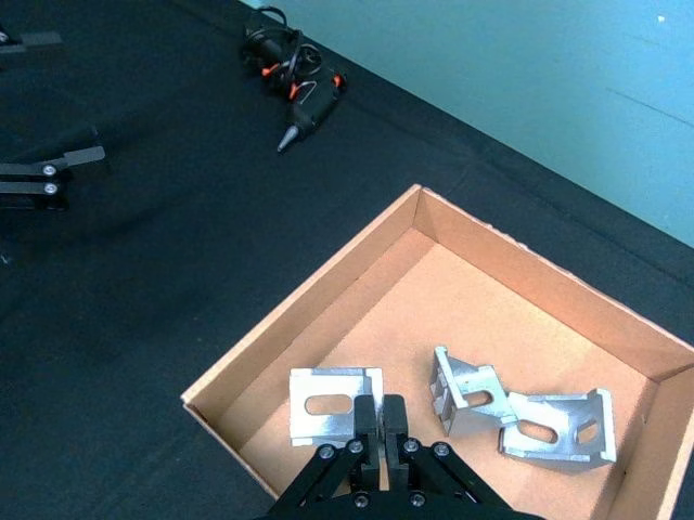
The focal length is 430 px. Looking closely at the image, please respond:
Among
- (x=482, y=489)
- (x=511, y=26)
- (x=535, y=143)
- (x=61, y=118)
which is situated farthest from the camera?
(x=535, y=143)

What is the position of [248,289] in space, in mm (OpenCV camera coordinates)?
(-65, 19, 286)

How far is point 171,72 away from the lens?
0.42m

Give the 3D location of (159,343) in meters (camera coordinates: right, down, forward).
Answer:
(-0.113, 0.050, 0.258)

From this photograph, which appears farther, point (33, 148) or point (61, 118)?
point (61, 118)

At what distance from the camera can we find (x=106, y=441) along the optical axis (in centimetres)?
22.4

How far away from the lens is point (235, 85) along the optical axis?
0.42 metres

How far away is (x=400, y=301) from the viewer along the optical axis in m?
0.28

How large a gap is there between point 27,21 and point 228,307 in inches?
17.19

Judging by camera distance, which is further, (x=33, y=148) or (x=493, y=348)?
(x=33, y=148)

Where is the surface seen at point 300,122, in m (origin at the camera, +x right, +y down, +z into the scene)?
(-0.039, -0.119, 0.367)

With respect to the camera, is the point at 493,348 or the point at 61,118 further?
the point at 61,118

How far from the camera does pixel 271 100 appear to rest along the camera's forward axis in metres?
0.41

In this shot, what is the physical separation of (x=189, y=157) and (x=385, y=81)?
0.21m

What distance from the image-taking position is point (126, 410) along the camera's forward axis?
23.5cm

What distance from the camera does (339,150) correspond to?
14.68 inches

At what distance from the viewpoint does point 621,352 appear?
0.874ft

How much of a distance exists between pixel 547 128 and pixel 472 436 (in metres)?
0.55

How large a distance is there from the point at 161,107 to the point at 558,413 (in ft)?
1.30

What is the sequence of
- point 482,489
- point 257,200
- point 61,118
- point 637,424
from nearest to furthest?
1. point 482,489
2. point 637,424
3. point 257,200
4. point 61,118

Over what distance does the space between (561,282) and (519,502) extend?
0.13 m

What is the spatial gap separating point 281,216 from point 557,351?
0.21 metres

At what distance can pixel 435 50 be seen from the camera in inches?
27.08
